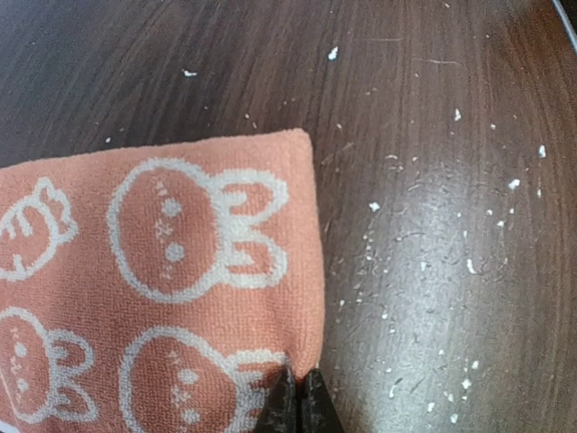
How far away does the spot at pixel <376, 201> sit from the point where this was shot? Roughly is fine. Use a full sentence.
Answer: The distance from the camera to the spot at pixel <376, 201> is 111 millimeters.
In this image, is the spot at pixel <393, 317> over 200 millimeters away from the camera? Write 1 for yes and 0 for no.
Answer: 0
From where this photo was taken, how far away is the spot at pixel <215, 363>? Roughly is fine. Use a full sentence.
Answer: From the lens, the spot at pixel <215, 363> is about 89 millimeters away.
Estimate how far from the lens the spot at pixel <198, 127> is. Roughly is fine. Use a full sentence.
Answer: Seen from the camera, the spot at pixel <198, 127> lies at a depth of 118 millimeters.
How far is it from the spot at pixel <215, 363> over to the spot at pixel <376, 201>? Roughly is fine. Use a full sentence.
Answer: Between the spot at pixel <215, 363> and the spot at pixel <376, 201>, the distance is 81 millimeters.
